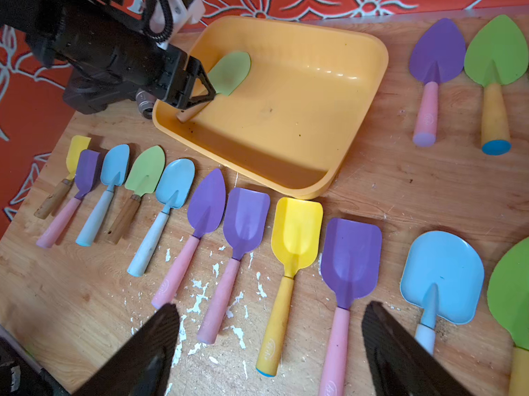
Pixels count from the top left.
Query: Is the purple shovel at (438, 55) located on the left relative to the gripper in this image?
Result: No.
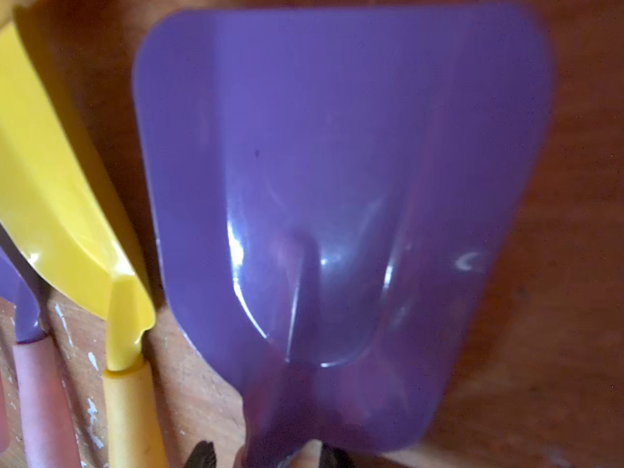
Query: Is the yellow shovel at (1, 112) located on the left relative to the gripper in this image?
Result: Yes.
